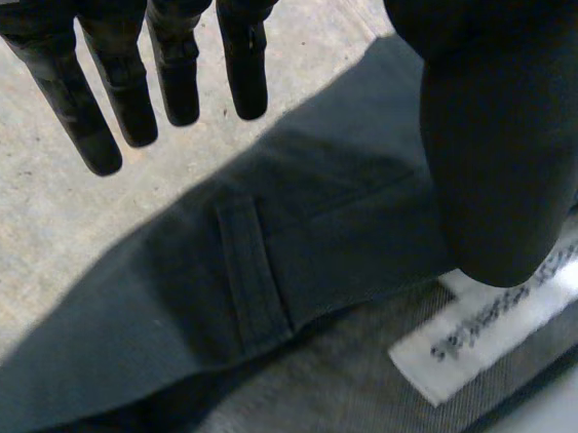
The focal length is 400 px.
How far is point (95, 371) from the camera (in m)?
0.109
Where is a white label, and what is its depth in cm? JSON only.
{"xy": [476, 329], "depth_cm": 10.0}
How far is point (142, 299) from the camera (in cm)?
12.2
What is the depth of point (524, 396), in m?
0.092
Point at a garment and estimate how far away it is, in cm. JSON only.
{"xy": [305, 237], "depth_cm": 12.0}
